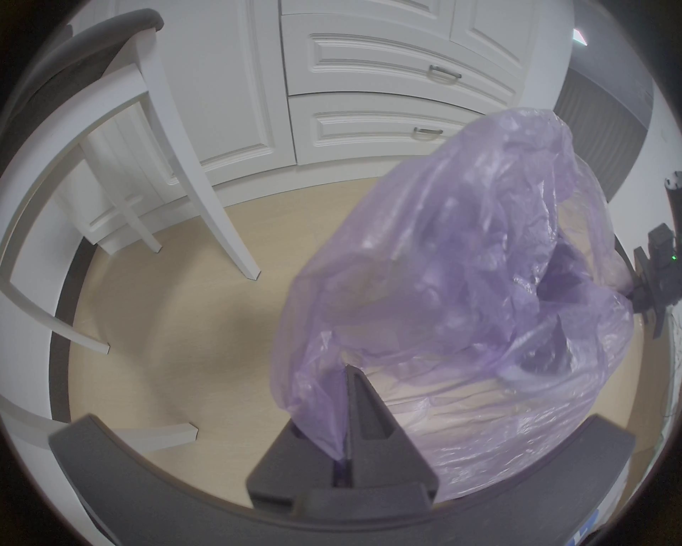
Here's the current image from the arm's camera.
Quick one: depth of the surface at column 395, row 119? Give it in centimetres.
Close to 39.8 centimetres.
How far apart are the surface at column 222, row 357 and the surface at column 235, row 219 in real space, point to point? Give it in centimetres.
About 35.7 centimetres, straight-line.
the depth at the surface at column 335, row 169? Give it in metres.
0.501 metres from the camera.
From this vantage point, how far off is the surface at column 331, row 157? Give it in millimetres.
It's about 459 millimetres away.
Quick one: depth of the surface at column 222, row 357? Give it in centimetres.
28.2 centimetres.
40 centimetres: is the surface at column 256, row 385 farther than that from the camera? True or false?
False
